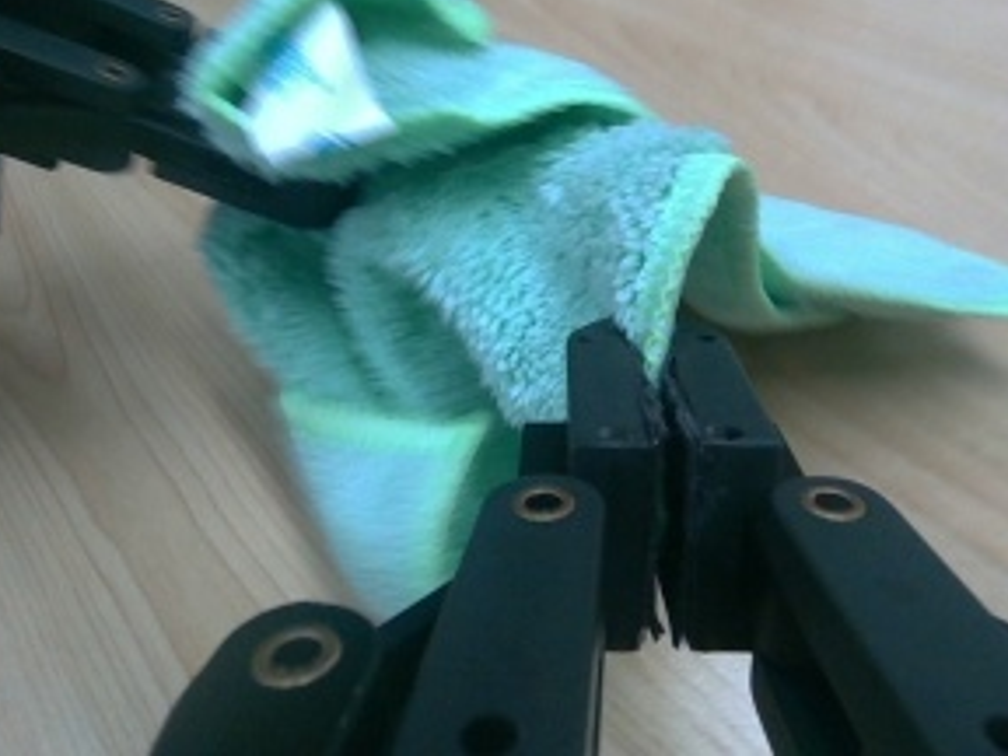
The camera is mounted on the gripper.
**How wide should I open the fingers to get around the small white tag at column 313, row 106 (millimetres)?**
22 mm.

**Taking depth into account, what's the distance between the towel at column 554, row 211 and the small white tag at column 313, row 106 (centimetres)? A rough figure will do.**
5 cm.

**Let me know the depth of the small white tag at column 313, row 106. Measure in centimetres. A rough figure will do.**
13 cm.

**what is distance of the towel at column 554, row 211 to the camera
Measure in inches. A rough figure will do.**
5 in.

